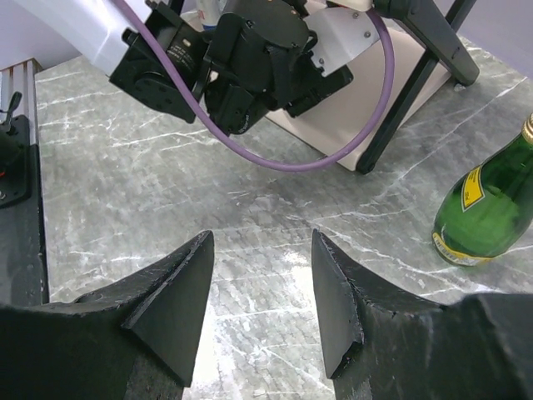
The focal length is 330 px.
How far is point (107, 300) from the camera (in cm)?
7.2
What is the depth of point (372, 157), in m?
0.40
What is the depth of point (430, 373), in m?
0.04
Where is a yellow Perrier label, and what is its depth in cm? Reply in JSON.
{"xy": [472, 189], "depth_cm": 26.3}
